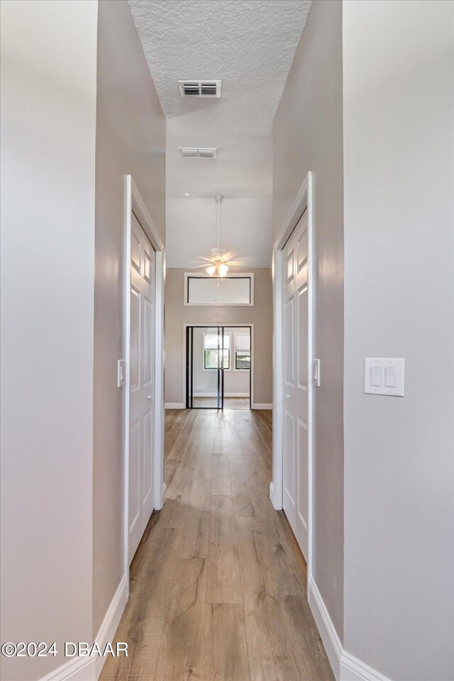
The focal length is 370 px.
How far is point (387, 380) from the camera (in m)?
1.300
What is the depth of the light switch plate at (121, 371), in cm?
176.8
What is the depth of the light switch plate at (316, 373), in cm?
175.4
